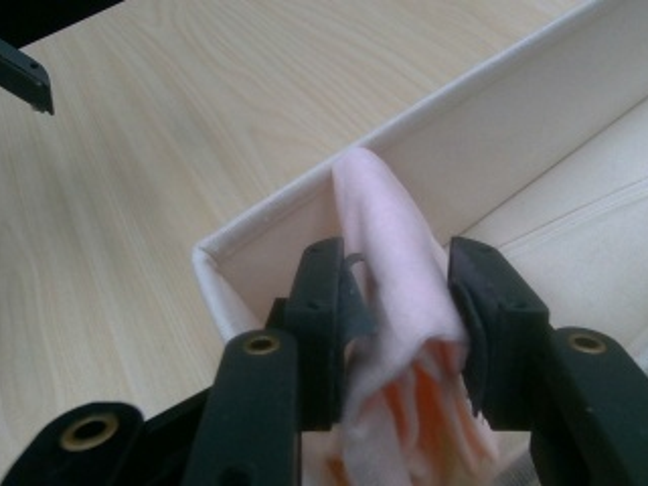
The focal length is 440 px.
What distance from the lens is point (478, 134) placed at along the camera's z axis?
0.586 ft

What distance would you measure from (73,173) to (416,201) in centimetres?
26.8

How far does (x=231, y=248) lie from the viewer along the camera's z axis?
13.8 centimetres

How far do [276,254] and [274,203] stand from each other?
2.0 centimetres

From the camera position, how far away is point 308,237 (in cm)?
15.2

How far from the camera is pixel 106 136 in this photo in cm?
35.0

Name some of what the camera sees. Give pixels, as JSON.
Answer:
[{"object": "pink cloth", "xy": [397, 252]}]

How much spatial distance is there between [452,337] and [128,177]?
29.5cm

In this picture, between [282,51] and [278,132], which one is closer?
[278,132]

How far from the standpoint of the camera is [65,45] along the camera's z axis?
446 mm

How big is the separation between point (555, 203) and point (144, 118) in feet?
0.989

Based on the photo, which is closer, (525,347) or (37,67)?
(525,347)

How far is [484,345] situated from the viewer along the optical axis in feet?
0.238

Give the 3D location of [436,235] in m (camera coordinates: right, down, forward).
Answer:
(0.056, -0.003, 0.214)

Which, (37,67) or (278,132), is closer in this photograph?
(37,67)

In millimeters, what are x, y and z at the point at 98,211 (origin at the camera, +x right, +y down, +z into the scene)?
(-150, -21, 305)

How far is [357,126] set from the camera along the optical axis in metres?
0.297

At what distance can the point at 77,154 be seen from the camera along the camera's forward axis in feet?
1.130
